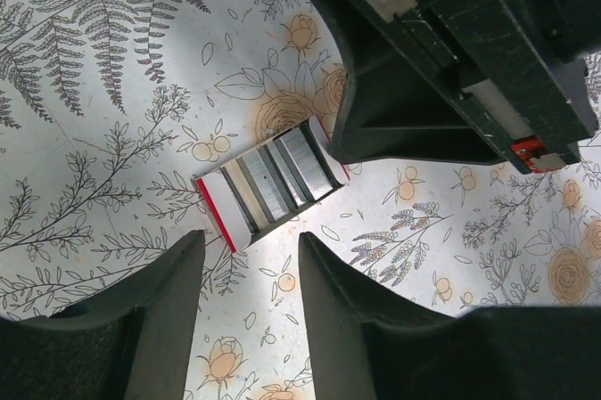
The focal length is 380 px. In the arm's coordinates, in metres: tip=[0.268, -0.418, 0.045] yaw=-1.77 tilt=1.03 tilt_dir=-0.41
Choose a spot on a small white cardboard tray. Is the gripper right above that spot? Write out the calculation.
Small white cardboard tray: at (215, 200)
Spot straight below the gripper: (232, 237)
Offset right in the picture: about -0.008 m
Offset up in the picture: about 0.017 m
Picture right, in the arm's axes = (cos(yaw), sin(yaw)) = (cos(-1.77), sin(-1.77)) = (-0.198, -0.980)
Picture up, in the arm's axes = (-sin(yaw), cos(yaw)) = (0.980, -0.198)
Move = offset right * picture right + offset up * picture up = -0.008 * (-0.198, -0.980) + 0.017 * (0.980, -0.198) = (0.018, 0.004) m
New position = tip + move = (0.268, -0.418) + (0.018, 0.004) = (0.286, -0.414) m
Length of the move = sqrt(0.018^2 + 0.004^2) = 0.018 m
Lined up (within 0.02 m)? 0.018 < 0.02, so yes
